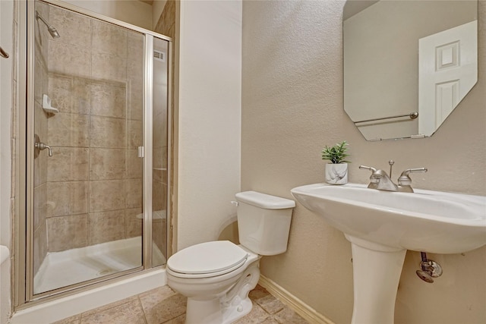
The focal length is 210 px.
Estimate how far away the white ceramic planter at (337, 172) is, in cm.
102.4
